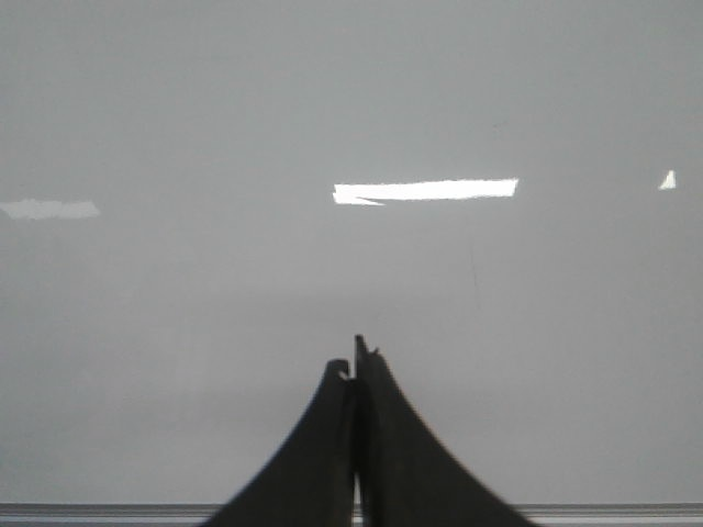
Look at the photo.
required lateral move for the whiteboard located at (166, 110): left
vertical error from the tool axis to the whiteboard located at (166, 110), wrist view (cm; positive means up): +3.2
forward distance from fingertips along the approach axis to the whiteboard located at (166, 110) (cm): 27.2
